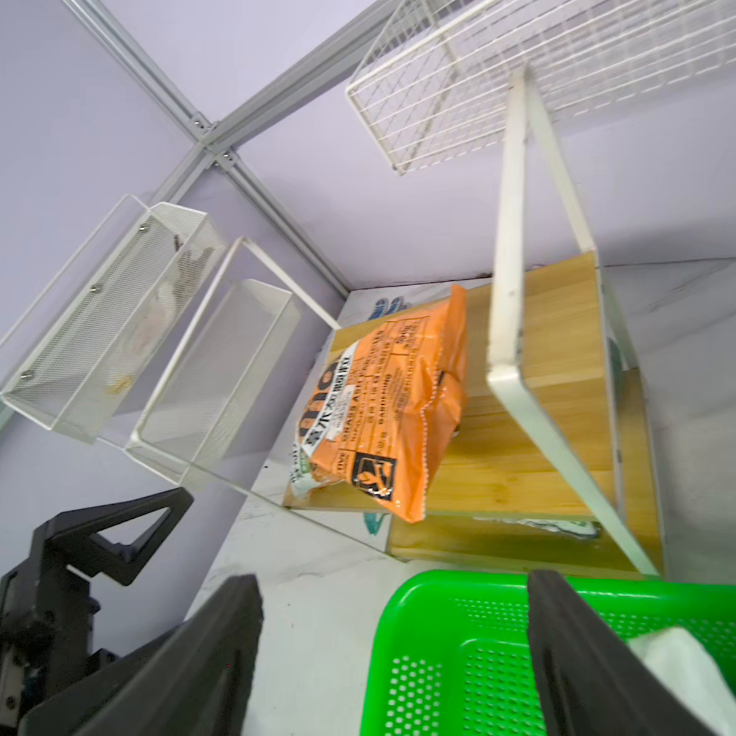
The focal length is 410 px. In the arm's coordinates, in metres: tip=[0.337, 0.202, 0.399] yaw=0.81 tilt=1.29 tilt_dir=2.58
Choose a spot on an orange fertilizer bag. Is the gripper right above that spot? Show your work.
Orange fertilizer bag: pixel (383, 412)
Where the gripper would land: (658, 730)
Gap right in the picture ≈ -0.067 m
Gap up in the picture ≈ 0.134 m
Picture right, in the arm's axes = (cos(yaw), sin(yaw)) = (cos(0.81), sin(0.81)) = (0.689, 0.724)
Picture up, in the arm's axes = (-sin(yaw), cos(yaw)) = (-0.724, 0.689)
Move = gap right × picture right + gap up × picture up = -0.067 × (0.689, 0.724) + 0.134 × (-0.724, 0.689) = (-0.143, 0.044) m
Goal = tip + move = (0.337, 0.202) + (-0.143, 0.044) = (0.194, 0.246) m
Length of the move = √((-0.143)² + 0.044²) = 0.150 m
Lined up (within 0.02 m)? 0.150 ≥ 0.02, so no
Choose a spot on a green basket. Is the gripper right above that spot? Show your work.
Green basket: pixel (452, 665)
Where the gripper would land: (658, 730)
Gap right in the picture ≈ -0.169 m
Gap up in the picture ≈ 0.052 m
Picture right, in the arm's axes = (cos(yaw), sin(yaw)) = (cos(0.81), sin(0.81)) = (0.689, 0.724)
Picture up, in the arm's axes = (-sin(yaw), cos(yaw)) = (-0.724, 0.689)
Move = gap right × picture right + gap up × picture up = -0.169 × (0.689, 0.724) + 0.052 × (-0.724, 0.689) = (-0.154, -0.087) m
Goal = tip + move = (0.337, 0.202) + (-0.154, -0.087) = (0.183, 0.115) m
Length of the move = √((-0.154)² + (-0.087)²) = 0.177 m
Lined up (within 0.02 m)? 0.177 ≥ 0.02, so no
